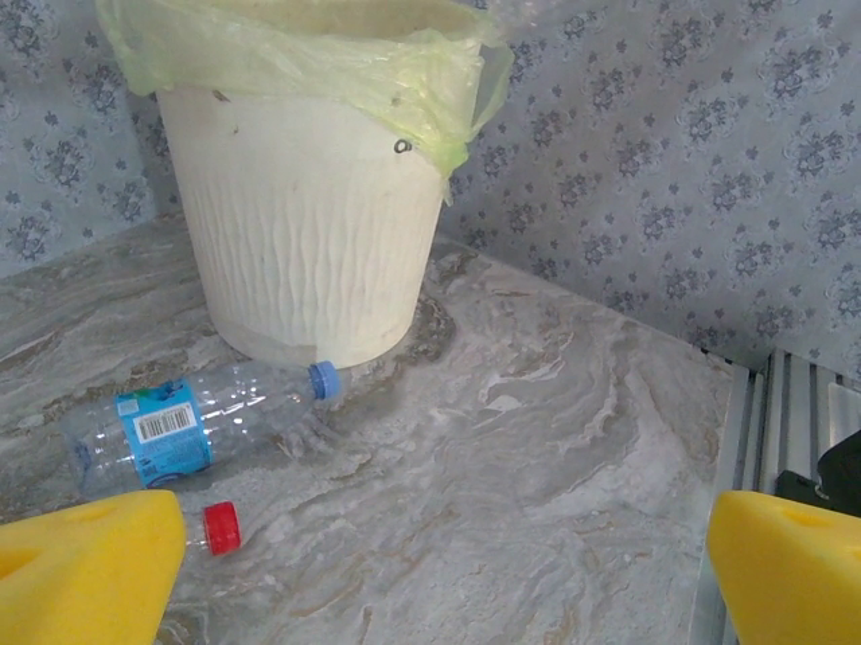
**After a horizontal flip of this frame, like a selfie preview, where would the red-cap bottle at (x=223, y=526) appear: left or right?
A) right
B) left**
A

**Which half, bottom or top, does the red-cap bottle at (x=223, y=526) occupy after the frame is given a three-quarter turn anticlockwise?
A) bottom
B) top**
B

